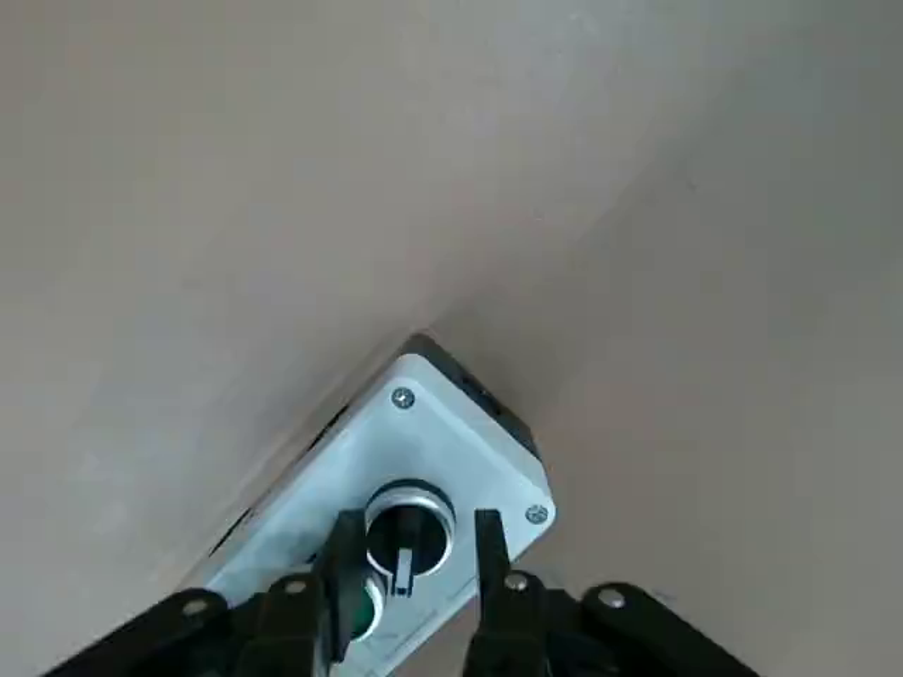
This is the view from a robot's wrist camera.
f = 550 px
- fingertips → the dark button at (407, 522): 0.8cm
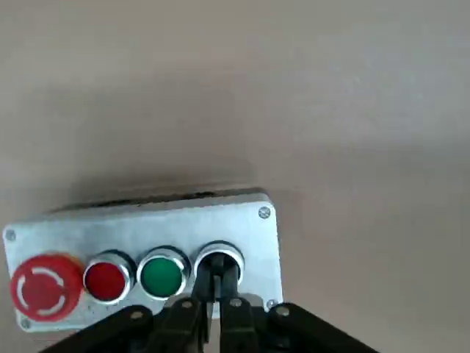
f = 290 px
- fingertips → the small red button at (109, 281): 6.5cm
